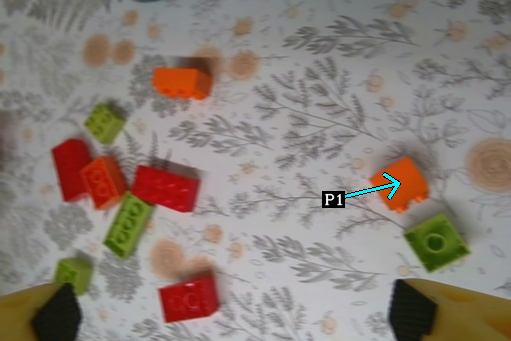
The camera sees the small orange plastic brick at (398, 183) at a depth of 268 millimetres.
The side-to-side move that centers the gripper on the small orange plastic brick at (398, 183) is 121 millimetres to the right.
